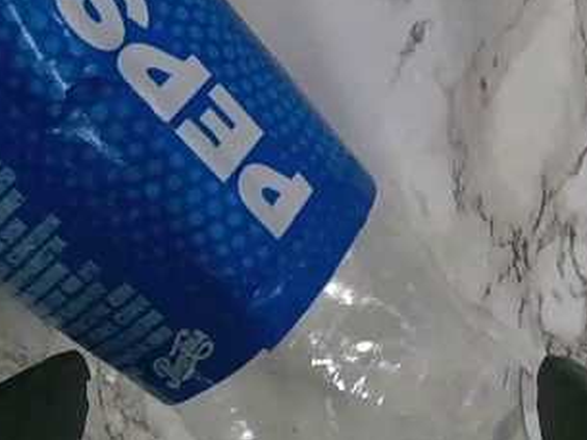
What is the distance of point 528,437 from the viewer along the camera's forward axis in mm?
215

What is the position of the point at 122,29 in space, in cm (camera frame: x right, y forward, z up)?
(-2.4, 11.0, 2.6)

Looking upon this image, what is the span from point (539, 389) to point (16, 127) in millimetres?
104

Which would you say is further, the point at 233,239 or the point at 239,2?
the point at 239,2

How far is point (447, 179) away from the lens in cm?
18.0

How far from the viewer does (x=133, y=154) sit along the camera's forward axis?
110 millimetres

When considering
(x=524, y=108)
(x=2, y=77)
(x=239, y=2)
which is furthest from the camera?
(x=524, y=108)

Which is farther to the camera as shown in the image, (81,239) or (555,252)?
(555,252)

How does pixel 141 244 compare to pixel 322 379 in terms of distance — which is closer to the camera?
pixel 141 244

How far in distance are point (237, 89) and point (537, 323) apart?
0.123 m

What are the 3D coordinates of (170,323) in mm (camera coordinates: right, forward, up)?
(-19, 119, -16)

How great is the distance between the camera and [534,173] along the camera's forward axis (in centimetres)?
18.5

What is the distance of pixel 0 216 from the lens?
4.55 inches

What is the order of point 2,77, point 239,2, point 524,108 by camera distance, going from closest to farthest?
point 2,77 → point 239,2 → point 524,108

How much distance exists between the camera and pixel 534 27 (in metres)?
0.172

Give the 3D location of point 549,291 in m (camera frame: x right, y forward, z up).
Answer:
(0.069, 0.199, -0.019)

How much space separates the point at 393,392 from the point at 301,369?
28 millimetres

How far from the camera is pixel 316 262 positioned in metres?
0.120

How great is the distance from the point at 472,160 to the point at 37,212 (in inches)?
4.14

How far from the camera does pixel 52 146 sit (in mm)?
110

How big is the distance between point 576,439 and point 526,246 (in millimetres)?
81

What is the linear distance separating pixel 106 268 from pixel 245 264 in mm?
21

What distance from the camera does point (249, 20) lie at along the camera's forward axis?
158 mm
